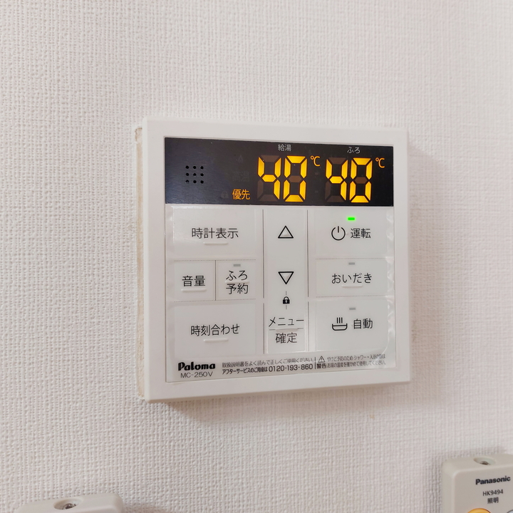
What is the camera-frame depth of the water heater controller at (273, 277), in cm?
22.0
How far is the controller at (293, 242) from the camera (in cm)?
22.0
